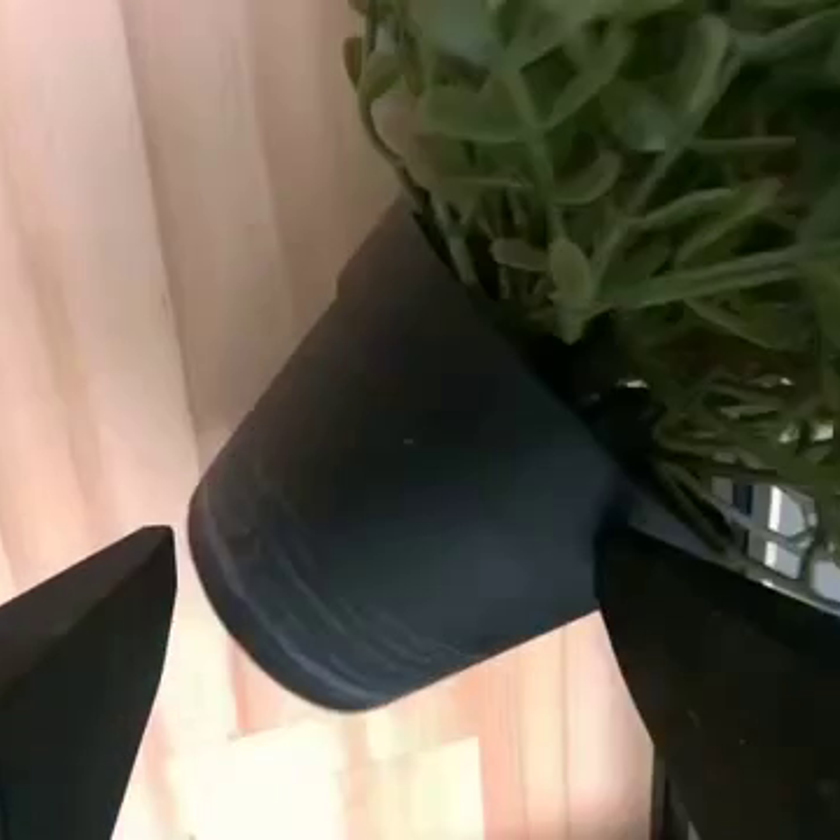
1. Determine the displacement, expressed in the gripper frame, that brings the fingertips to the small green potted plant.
1.0 inches to the right / 1.7 inches up / 0.3 inches back.
